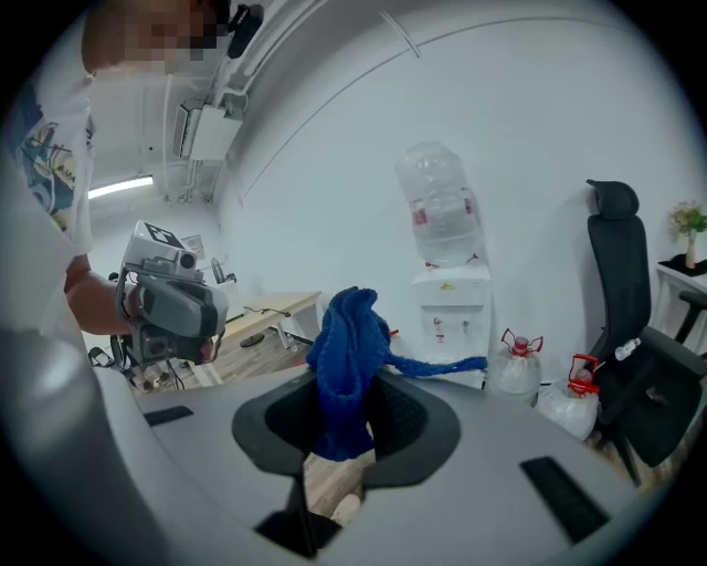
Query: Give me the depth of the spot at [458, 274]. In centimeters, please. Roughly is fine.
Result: ~57 centimeters
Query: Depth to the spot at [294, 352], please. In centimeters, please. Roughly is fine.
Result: ~191 centimeters
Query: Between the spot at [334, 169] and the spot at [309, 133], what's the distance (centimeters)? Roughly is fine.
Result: ~46 centimeters
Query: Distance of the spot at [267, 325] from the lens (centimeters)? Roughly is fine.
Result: ~98 centimeters
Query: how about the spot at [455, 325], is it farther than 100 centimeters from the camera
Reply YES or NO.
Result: NO
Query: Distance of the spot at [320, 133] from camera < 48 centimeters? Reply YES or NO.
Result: NO
